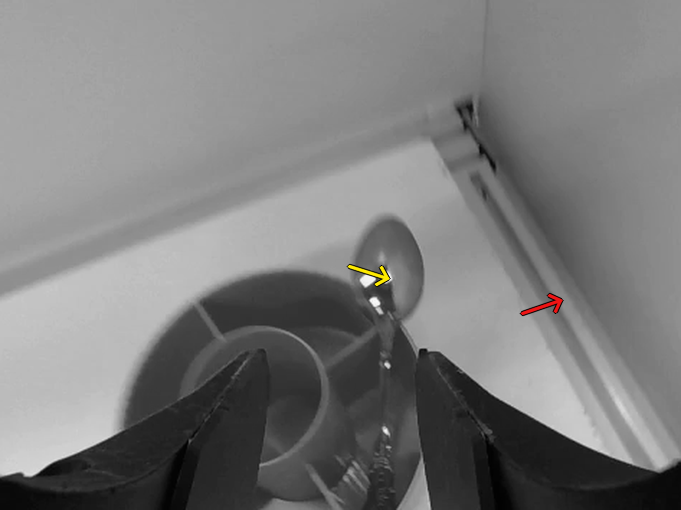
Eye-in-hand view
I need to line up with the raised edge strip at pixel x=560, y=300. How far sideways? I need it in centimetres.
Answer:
Right 14.7 cm.
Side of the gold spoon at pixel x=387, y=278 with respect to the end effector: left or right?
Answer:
Right.
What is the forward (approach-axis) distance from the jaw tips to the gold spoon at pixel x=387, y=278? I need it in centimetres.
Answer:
8.6 cm.
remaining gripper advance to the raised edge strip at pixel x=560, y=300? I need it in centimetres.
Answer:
15.9 cm.
